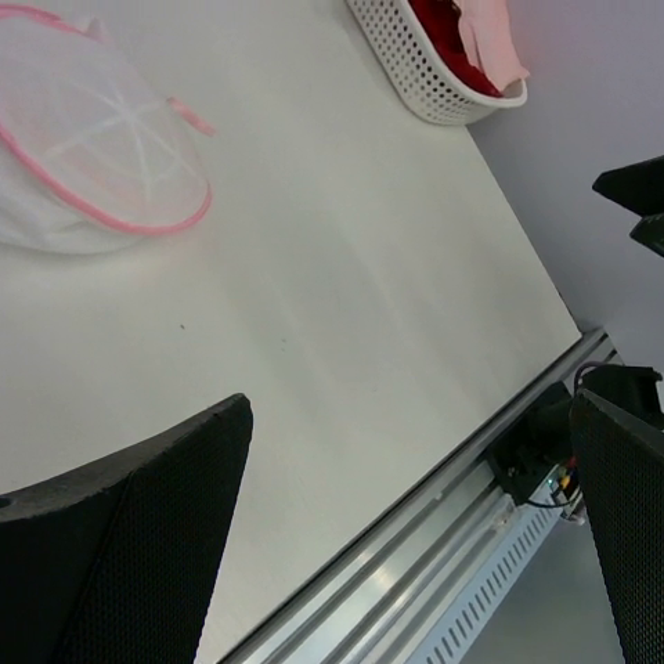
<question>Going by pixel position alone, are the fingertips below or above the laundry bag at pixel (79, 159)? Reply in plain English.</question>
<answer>The fingertips appear below the laundry bag at pixel (79, 159) in the frame.</answer>
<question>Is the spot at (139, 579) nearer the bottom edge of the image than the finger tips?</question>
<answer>Yes.</answer>
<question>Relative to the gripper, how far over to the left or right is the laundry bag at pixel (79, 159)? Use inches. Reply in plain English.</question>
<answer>The side-to-side move that centers the gripper on the laundry bag at pixel (79, 159) is 7.7 in left.</answer>
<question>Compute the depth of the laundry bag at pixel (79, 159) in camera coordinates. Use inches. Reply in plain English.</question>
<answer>From where the picture was taken, the laundry bag at pixel (79, 159) is about 12.6 in away.</answer>
